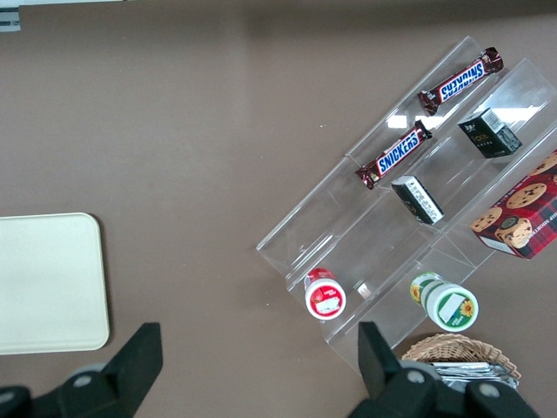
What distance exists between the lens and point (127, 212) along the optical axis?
0.615 m

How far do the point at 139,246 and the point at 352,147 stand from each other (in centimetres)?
41.9

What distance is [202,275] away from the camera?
0.626 m

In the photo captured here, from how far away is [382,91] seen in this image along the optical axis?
61.0 centimetres

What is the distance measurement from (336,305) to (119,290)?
41.7cm

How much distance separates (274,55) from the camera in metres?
0.599

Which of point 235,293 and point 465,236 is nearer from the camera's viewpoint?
point 465,236

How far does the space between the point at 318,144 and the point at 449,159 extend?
0.228 meters

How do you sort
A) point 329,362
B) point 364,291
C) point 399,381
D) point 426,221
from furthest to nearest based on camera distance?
point 329,362 → point 364,291 → point 426,221 → point 399,381

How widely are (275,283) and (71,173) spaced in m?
0.407

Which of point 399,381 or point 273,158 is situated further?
point 273,158

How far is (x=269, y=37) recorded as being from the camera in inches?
23.45

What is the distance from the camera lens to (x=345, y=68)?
23.81 inches

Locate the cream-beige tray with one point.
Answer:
(48, 283)

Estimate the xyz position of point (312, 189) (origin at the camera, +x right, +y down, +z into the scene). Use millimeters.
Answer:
(50, -30, 618)

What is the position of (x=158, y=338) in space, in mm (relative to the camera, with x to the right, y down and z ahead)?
(-50, 52, 138)

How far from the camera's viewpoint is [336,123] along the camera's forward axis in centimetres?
61.2

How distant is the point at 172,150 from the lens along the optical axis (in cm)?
60.8
